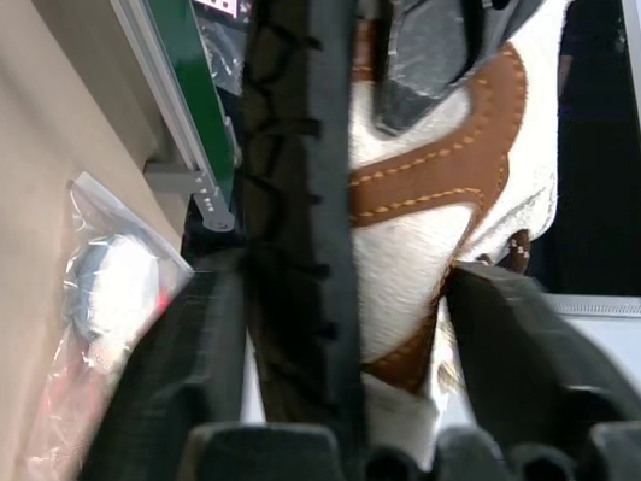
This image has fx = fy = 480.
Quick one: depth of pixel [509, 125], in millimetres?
93 mm
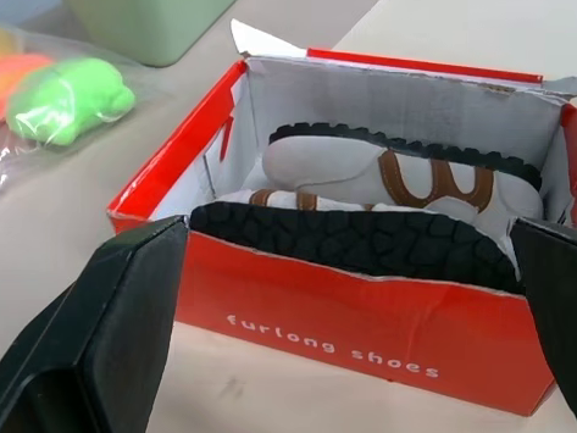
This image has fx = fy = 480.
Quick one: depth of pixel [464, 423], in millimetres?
209 mm
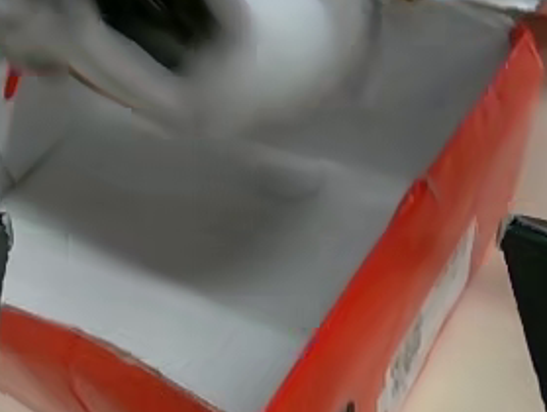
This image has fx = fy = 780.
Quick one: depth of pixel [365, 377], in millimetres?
188 mm
